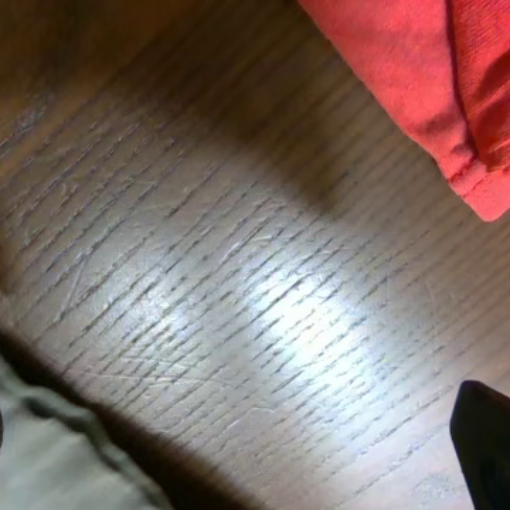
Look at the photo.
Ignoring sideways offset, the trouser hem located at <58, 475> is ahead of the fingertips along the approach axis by 3.0 centimetres.
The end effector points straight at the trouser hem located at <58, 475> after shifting 5.2 centimetres left and 5.3 centimetres down.
